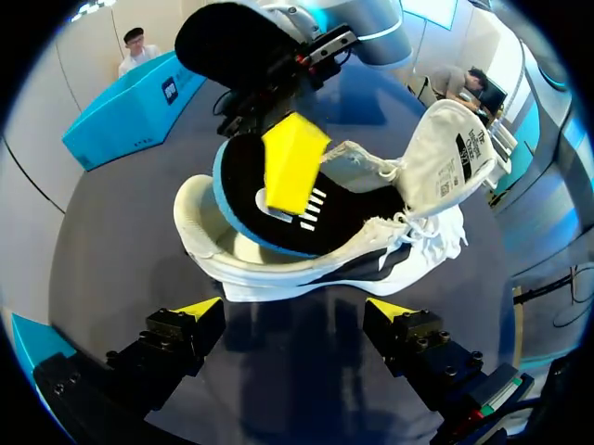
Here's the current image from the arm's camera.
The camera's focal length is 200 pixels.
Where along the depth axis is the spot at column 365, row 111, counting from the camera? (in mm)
341 mm
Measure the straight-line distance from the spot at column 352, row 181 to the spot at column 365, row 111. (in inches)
12.0 in
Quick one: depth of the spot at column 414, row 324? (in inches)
2.5 in
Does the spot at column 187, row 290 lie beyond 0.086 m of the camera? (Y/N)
Y
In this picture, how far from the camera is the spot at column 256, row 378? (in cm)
14.6 cm
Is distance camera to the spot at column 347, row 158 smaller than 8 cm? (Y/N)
N
